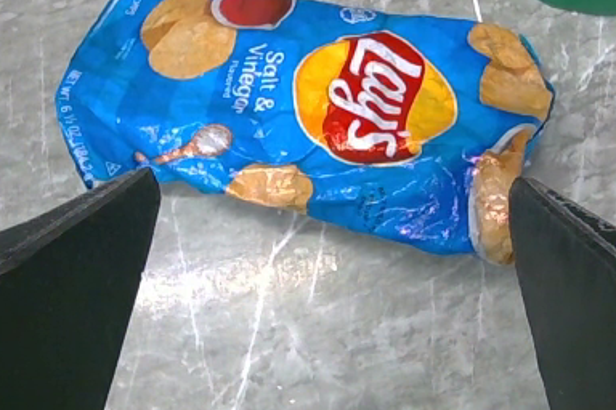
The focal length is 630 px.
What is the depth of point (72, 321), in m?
0.106
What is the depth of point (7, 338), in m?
0.086
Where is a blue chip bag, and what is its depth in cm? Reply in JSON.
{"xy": [363, 119], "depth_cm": 35.3}
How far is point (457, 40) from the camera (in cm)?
40.5
